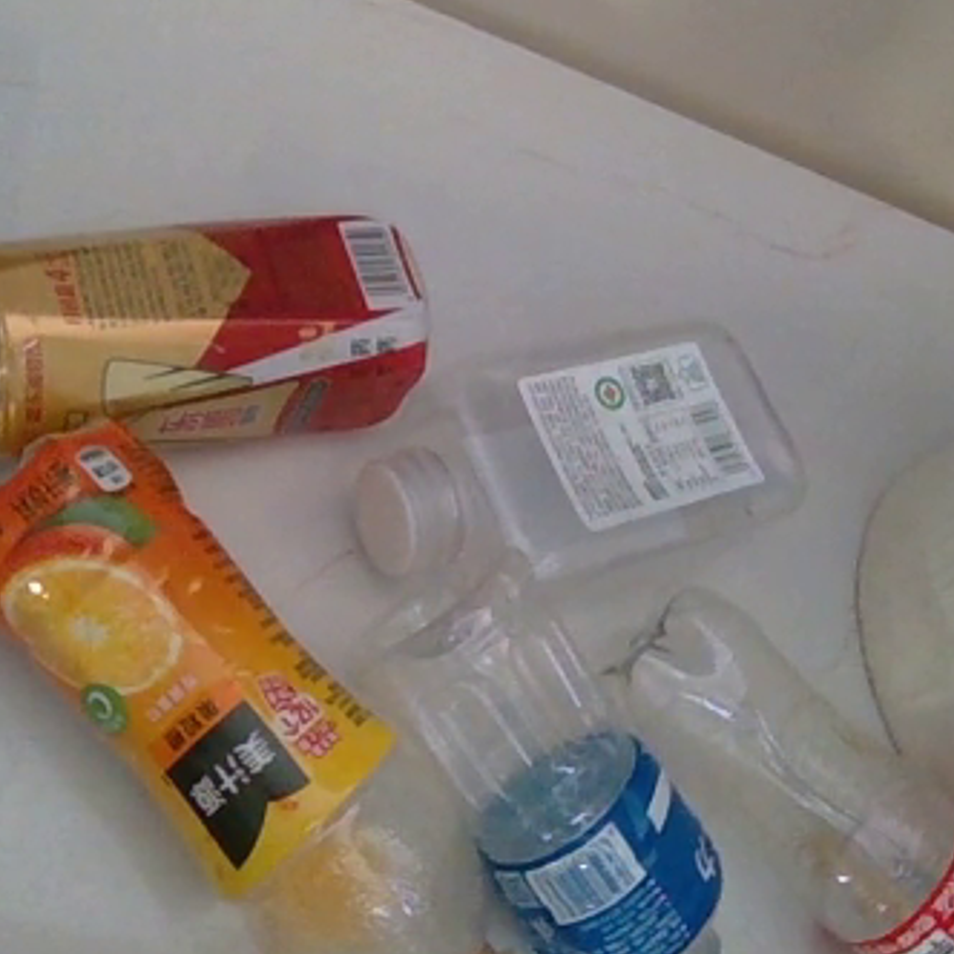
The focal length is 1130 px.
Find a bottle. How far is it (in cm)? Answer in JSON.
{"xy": [593, 455], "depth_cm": 39.0}
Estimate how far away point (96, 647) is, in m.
0.290
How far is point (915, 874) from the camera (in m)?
0.356
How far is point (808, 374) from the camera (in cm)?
53.1
